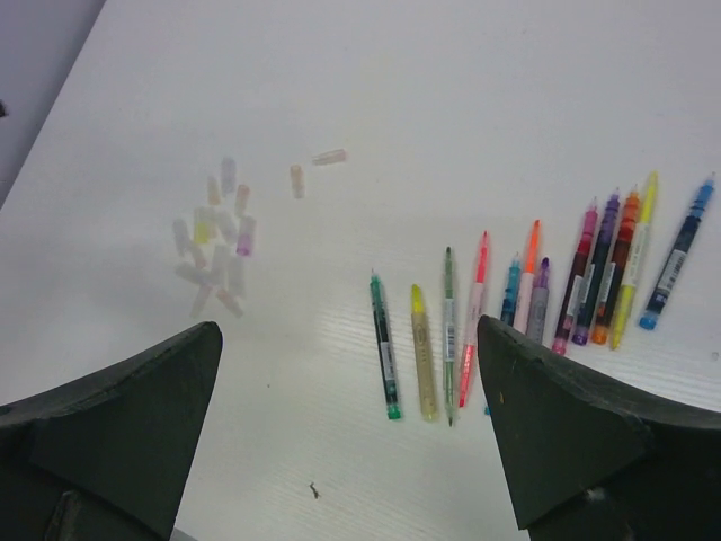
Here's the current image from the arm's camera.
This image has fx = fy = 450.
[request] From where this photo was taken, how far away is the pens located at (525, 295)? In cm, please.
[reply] 32
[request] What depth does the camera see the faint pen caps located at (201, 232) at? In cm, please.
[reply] 46
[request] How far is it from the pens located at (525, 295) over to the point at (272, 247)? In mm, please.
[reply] 233
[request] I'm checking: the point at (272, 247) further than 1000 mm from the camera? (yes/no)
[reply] No.
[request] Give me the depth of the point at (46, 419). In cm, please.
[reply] 7
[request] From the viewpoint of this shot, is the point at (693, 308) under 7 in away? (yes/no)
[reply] No.
